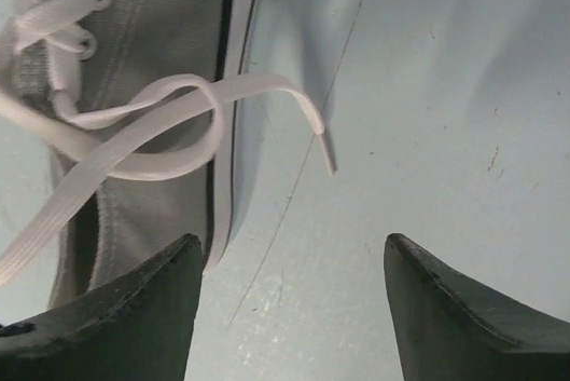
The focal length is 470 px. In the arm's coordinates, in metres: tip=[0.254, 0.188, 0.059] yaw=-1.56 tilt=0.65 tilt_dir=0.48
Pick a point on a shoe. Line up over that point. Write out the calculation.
Shoe: pixel (122, 36)
Going straight down, the gripper lands at: (333, 191)
Offset right in the image ≈ -0.058 m
Offset up in the image ≈ 0.065 m
Image right, in the arm's axes = (cos(yaw), sin(yaw)) = (cos(-1.56), sin(-1.56)) = (0.011, -1.000)
Image up, in the arm's axes = (-sin(yaw), cos(yaw)) = (1.000, 0.011)
Move = offset right × image right + offset up × image up = -0.058 × (0.011, -1.000) + 0.065 × (1.000, 0.011) = (0.064, 0.059) m
Goal = tip + move = (0.254, 0.188) + (0.064, 0.059) = (0.318, 0.247) m
Length of the move = √(0.064² + 0.059²) = 0.087 m
Lined up before moving (within 0.02 m)? 0.087 ≥ 0.02, so no
